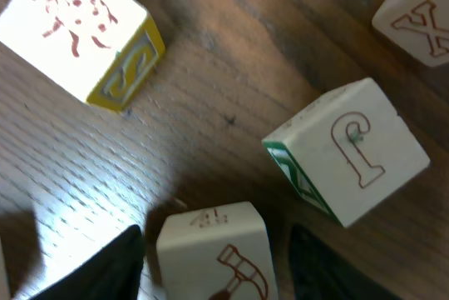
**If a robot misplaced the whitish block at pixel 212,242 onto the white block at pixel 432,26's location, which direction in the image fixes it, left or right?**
Left.

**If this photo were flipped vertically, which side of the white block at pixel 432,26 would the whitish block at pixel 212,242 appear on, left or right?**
Left.

